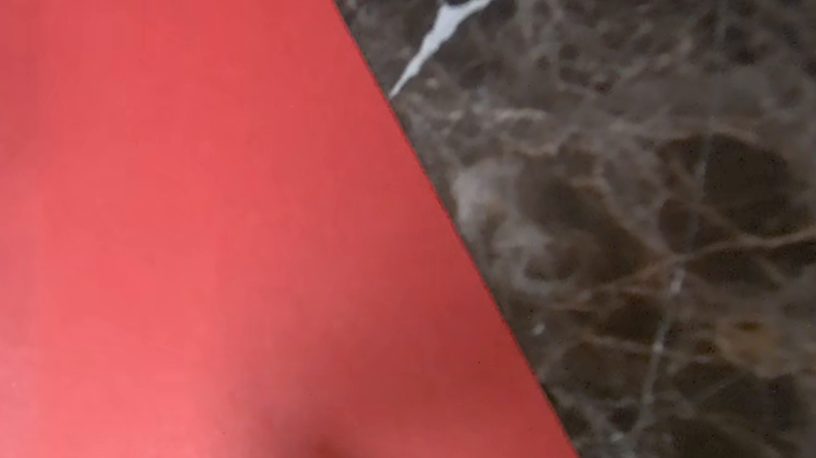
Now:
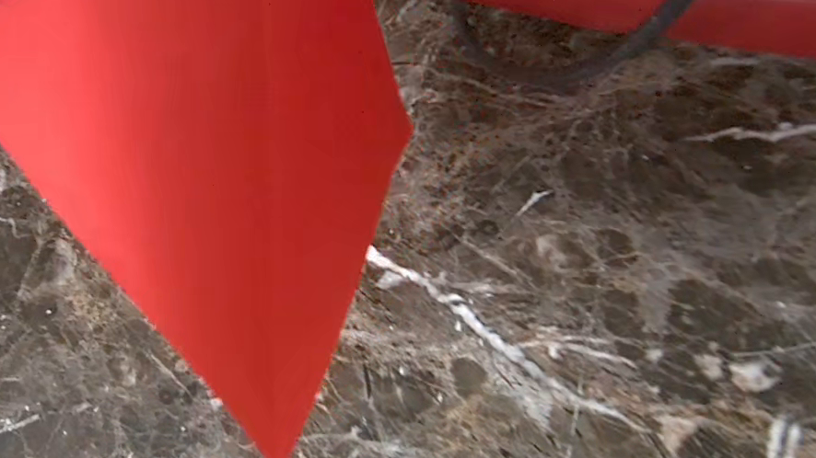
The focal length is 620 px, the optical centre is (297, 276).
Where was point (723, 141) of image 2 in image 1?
out of view
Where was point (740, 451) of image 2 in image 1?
out of view
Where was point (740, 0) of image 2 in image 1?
out of view
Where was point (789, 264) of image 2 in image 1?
out of view
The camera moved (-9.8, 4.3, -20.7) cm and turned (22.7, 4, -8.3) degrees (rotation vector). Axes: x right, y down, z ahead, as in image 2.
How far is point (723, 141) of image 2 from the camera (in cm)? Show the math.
In image 1: out of view, so can't triangulate
Depth by eye ≈ 27.2 cm
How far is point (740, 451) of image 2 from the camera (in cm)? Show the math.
In image 1: out of view, so can't triangulate
Depth by eye ≈ 24.6 cm
